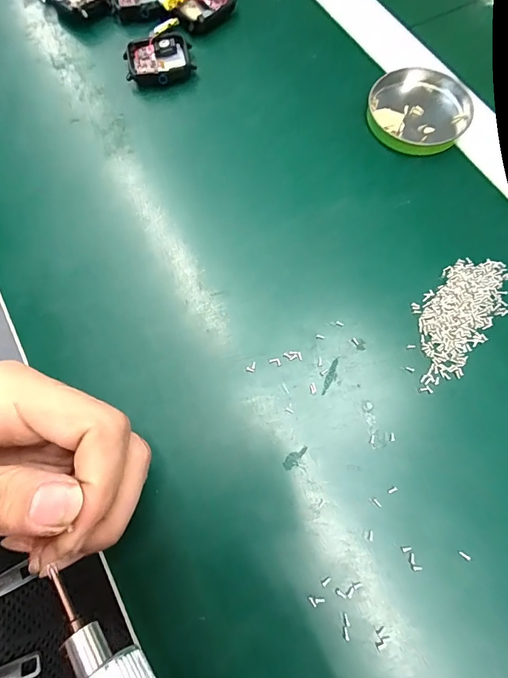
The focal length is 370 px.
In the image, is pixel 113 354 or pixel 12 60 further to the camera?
pixel 12 60

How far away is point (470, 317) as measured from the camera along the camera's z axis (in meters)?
0.203

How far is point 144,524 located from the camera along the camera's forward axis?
17.5 centimetres

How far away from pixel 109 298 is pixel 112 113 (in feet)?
0.446

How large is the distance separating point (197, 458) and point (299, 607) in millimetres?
80

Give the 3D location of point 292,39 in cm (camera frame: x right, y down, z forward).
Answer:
(2.9, -22.3, 27.4)

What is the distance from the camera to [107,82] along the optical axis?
0.850 feet

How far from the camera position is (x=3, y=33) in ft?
0.909

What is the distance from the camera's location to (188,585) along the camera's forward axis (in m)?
0.169

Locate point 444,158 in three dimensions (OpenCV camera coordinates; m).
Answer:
(0.125, -0.118, 0.240)

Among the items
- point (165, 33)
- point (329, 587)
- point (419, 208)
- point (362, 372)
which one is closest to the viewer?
point (329, 587)

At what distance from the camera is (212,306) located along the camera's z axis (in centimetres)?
21.0

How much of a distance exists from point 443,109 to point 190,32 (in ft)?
0.625

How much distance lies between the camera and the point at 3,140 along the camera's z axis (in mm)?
251

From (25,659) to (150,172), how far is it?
0.985 ft

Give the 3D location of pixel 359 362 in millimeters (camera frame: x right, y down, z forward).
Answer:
(57, 13, 198)

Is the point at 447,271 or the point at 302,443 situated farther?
the point at 447,271

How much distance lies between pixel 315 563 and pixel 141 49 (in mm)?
337

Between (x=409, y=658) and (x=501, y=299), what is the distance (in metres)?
0.182

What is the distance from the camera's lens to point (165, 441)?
18.8 centimetres

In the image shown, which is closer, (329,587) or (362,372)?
(329,587)

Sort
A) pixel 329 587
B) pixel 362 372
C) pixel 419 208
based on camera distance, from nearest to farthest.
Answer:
pixel 329 587 → pixel 362 372 → pixel 419 208

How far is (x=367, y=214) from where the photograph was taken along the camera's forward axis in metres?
0.228
